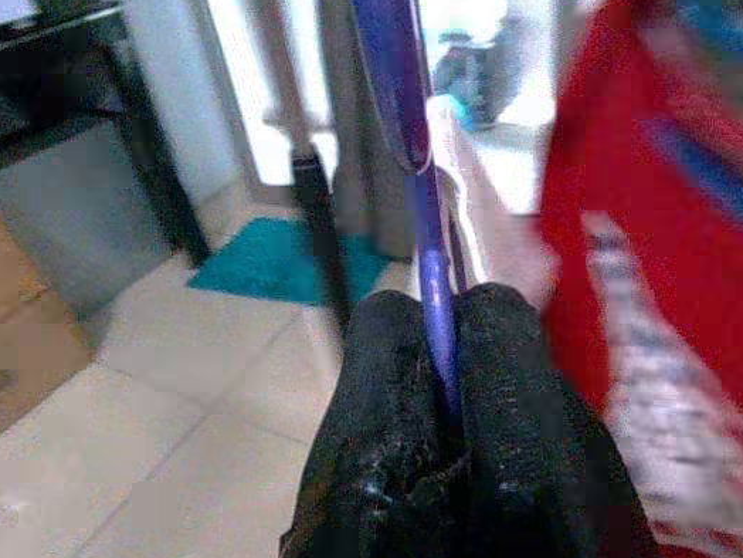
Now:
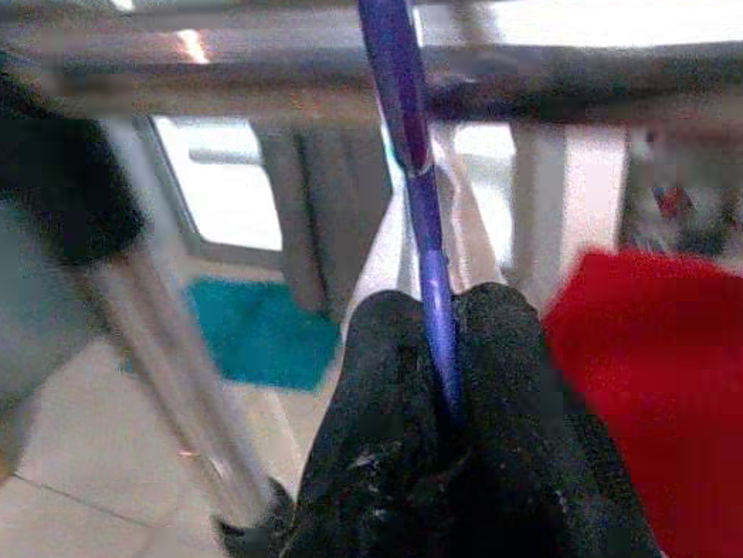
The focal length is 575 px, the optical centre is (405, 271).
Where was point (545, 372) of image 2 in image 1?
on the gripper
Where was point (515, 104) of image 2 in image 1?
moved
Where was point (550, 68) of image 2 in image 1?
out of view
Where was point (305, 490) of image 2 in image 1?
on the gripper
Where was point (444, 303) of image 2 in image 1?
on the gripper
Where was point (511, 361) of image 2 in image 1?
on the gripper
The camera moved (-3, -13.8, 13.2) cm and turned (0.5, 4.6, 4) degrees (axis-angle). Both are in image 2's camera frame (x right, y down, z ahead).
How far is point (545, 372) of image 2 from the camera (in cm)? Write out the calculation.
Match in image 1: it moves with the camera, so can't triangulate
Depth ≈ 6.8 cm
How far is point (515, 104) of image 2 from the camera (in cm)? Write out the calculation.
Match in image 1: it moved, so can't triangulate
Depth ≈ 9.6 cm
